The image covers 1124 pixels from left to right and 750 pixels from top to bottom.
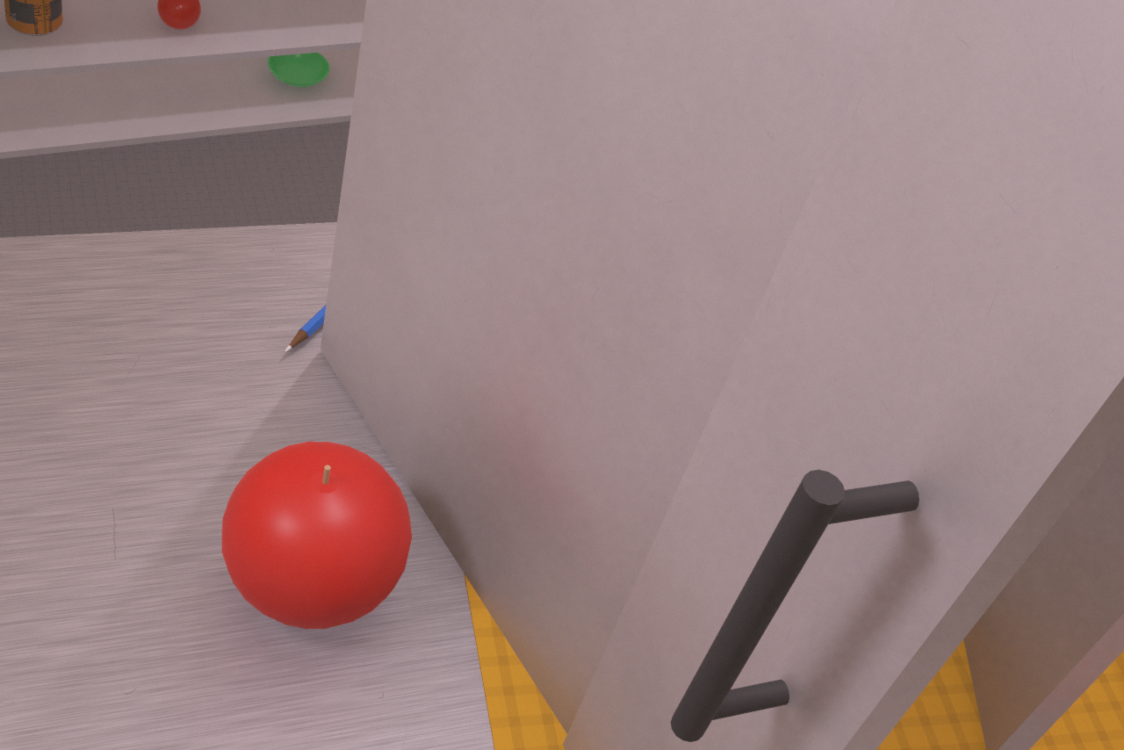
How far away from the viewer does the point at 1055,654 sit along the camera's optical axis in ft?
2.059

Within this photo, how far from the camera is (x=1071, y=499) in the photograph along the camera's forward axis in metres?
0.328

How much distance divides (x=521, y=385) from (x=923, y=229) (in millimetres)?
259

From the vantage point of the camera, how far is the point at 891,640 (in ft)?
1.246

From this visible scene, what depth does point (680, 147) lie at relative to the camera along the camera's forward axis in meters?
0.449

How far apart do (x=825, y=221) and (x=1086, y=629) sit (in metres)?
0.304

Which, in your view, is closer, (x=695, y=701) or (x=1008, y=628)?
(x=695, y=701)

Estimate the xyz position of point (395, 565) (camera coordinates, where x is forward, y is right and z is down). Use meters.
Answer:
(0.619, -0.073, 0.083)

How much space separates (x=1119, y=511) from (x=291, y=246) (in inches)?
18.28

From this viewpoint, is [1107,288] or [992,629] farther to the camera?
[992,629]

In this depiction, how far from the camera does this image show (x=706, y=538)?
18.77 inches

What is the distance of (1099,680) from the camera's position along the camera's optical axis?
2.372ft

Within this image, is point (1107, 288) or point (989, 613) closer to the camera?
point (1107, 288)

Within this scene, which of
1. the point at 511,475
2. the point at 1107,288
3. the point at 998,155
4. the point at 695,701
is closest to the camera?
the point at 1107,288

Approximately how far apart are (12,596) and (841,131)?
0.435 m

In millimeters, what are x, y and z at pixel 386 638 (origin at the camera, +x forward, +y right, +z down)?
(651, -81, 121)

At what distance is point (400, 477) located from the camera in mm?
715

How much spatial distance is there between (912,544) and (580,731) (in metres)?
0.277

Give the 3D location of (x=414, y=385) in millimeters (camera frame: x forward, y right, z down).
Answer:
(671, -70, 5)

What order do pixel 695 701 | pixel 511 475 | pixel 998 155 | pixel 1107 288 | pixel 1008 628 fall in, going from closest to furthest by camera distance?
pixel 1107 288 < pixel 998 155 < pixel 695 701 < pixel 511 475 < pixel 1008 628

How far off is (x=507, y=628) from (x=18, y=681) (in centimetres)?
21.4

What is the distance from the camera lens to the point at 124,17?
2.000m

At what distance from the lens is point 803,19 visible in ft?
1.271
